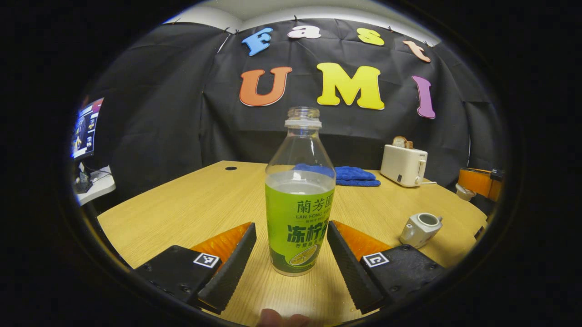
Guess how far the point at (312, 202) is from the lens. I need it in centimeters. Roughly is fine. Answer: 10 centimeters.
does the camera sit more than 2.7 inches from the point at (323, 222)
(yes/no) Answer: Yes.
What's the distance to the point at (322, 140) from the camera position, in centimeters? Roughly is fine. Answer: 63 centimeters.
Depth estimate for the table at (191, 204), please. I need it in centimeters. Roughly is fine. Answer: 27 centimeters.
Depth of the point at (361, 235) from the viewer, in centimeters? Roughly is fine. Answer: 11 centimeters.
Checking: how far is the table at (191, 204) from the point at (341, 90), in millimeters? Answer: 751 millimeters.
